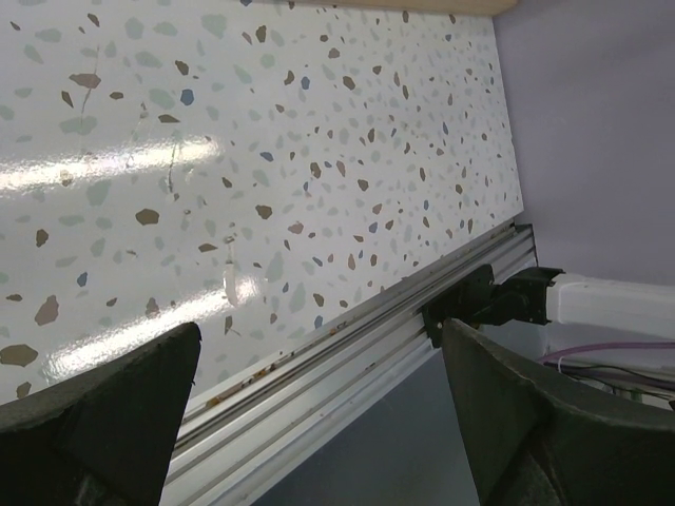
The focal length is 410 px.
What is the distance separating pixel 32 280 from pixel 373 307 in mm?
364

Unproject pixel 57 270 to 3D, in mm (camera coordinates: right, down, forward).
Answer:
(-215, 10, 306)

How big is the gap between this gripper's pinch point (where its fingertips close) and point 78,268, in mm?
259

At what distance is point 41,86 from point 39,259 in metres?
0.13

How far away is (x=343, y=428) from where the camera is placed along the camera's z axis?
49.0 cm

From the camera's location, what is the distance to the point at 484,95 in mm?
744

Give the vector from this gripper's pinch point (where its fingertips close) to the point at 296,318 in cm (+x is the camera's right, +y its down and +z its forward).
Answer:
(-4.4, 4.4, 30.4)

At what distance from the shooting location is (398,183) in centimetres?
57.5

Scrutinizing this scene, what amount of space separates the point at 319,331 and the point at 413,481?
0.28 metres

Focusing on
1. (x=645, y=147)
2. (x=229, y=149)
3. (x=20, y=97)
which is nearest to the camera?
(x=20, y=97)

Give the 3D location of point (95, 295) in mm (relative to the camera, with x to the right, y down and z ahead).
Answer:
(-197, 31, 323)

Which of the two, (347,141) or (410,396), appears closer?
(347,141)

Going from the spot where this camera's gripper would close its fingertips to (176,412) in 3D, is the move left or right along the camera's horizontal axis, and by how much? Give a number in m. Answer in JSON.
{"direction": "left", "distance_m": 0.043}

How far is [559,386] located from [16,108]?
0.37 metres

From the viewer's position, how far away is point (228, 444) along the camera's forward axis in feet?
1.29

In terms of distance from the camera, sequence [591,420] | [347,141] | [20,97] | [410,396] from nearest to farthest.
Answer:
[591,420] < [20,97] < [347,141] < [410,396]

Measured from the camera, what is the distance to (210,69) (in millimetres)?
391

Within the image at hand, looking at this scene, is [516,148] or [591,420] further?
[516,148]

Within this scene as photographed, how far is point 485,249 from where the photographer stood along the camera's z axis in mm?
742

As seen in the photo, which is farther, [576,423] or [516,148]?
[516,148]

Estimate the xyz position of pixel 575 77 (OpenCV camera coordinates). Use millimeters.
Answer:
(407, -315, 716)

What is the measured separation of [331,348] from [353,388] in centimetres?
6.1

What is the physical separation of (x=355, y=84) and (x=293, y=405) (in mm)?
395

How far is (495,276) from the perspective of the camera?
74.8cm

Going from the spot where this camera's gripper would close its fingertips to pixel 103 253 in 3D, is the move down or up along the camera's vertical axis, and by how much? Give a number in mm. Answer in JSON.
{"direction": "up", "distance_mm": 27}

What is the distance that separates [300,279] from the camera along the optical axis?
0.46 meters

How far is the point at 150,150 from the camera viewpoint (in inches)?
13.87
